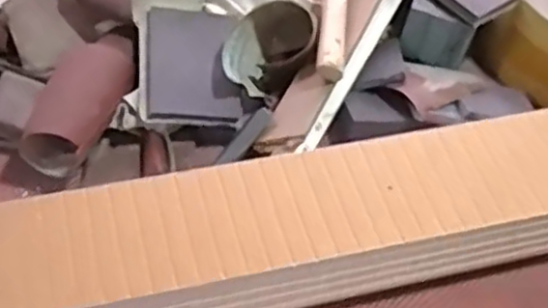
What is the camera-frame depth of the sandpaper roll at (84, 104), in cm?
75.8
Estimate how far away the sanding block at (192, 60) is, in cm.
77.7
